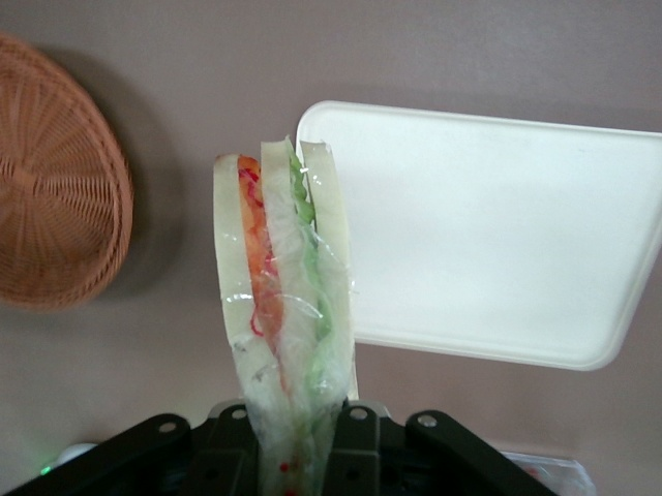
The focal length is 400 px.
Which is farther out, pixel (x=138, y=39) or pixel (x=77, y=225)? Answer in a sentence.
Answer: Pixel (x=77, y=225) is further away.
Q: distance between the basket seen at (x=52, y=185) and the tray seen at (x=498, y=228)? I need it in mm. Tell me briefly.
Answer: Close to 498mm.
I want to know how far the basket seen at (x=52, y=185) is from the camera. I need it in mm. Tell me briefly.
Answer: 454mm, roughly.
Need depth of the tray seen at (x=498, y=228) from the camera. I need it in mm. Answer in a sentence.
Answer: The depth is 423mm.
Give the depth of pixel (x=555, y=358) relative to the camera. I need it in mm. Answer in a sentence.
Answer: I'd estimate 469mm.
